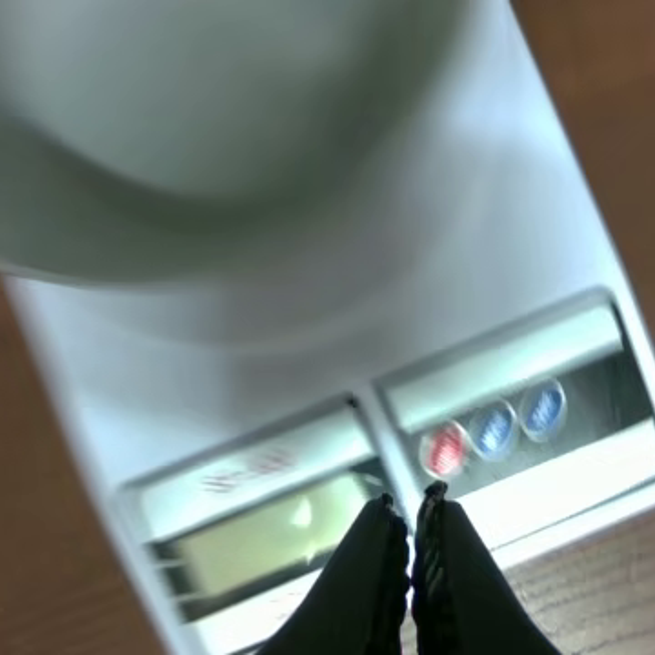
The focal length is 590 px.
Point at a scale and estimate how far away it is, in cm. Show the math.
Pixel: (421, 353)
Edges: (79, 465), (607, 237)
Span in the image = sqrt((607 - 79)**2 + (465 - 237)**2) = 575 px
True span ~ 15.4 cm
Depth = focal length * true span / span in the image = 590 * 15.4 / 575 = 15.8 cm
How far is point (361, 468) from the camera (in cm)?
15.9
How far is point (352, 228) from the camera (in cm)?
15.2
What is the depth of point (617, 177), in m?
0.18
